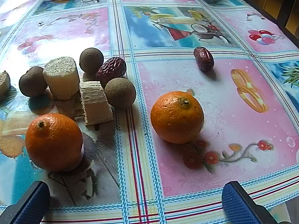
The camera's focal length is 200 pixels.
In this image, is the cut block seen at 95,103 narrower than 3 centimetres? Write 1 for yes and 0 for no. 1
Farther one, the wrinkled red date seen at 112,67 or the cut block seen at 95,103? the wrinkled red date
What's your best estimate of how long the cut block seen at 95,103 is? 2.8 centimetres
